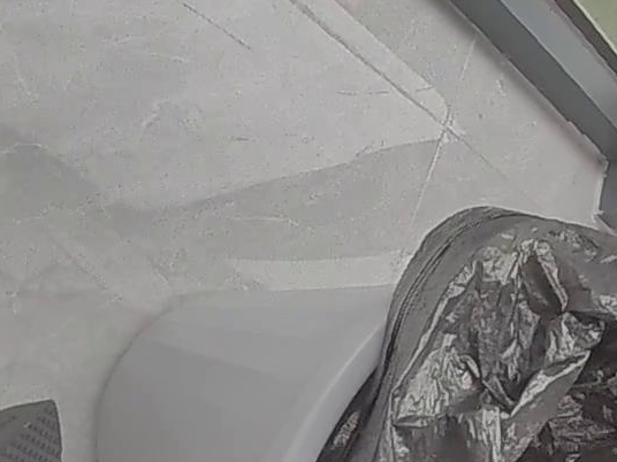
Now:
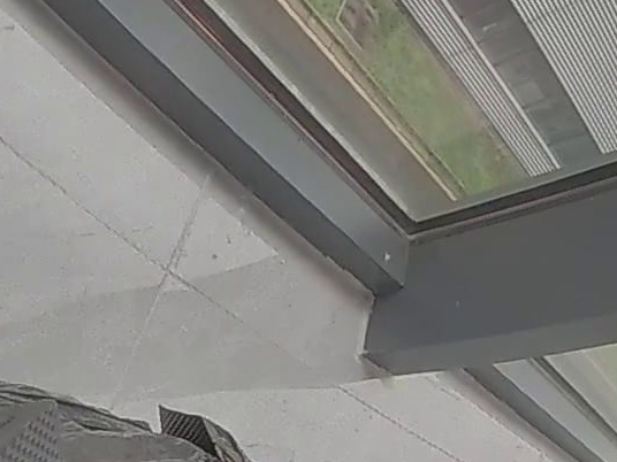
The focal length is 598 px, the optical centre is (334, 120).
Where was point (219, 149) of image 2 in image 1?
[481, 18]
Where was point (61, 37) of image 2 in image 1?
out of view
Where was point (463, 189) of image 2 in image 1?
out of view
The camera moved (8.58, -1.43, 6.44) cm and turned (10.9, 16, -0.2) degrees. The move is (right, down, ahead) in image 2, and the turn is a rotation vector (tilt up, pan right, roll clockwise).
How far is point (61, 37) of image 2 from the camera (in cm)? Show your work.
In image 1: out of view, so can't triangulate
Depth by eye ≈ 47.4 cm
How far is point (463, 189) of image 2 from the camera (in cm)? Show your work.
In image 1: out of view, so can't triangulate
Depth by eye ≈ 66.8 cm
